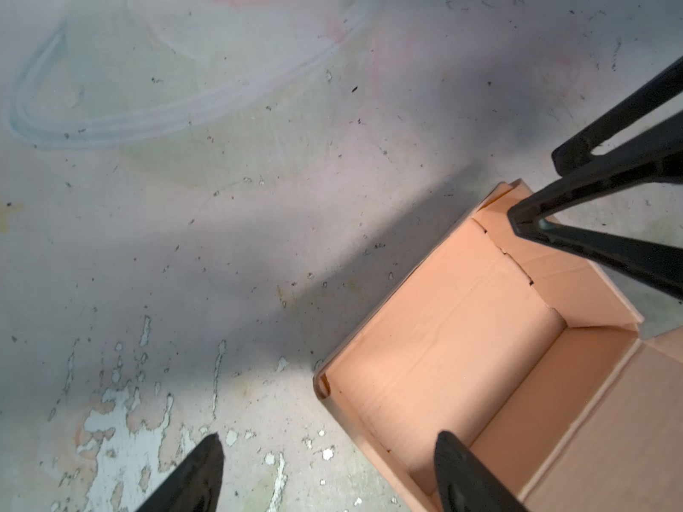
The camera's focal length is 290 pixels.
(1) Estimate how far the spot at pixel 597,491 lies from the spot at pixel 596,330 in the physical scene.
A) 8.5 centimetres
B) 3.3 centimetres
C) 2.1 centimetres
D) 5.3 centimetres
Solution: A
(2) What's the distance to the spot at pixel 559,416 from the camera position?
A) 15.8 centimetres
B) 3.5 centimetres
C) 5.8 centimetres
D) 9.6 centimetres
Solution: A
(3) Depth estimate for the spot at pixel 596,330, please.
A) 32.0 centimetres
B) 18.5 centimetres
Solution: B
